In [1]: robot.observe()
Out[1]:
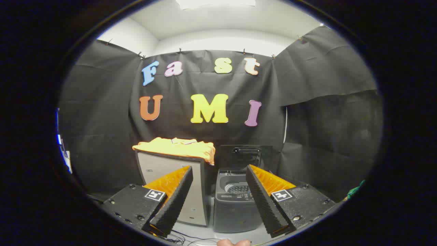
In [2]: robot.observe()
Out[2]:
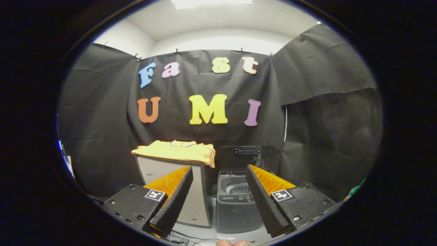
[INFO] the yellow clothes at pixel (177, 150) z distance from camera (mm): 509
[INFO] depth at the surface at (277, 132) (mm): 1011
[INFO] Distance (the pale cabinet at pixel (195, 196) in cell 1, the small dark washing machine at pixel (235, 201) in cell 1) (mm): 205
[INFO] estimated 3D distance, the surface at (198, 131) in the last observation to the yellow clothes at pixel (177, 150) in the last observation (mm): 536
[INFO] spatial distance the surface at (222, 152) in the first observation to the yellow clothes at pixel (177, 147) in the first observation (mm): 306
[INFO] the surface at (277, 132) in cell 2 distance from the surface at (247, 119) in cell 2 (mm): 351
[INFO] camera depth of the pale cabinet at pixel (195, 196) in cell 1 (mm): 423
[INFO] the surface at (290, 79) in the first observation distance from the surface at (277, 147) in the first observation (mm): 784
